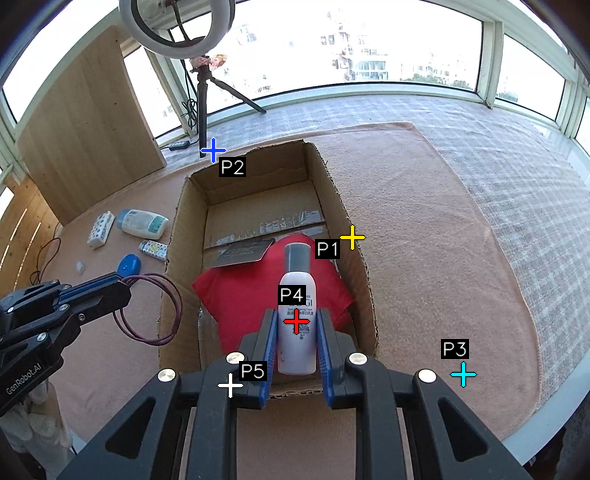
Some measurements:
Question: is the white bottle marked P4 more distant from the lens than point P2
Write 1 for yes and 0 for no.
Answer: 0

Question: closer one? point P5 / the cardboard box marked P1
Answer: Point P5.

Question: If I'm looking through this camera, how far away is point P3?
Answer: 0.150 m.

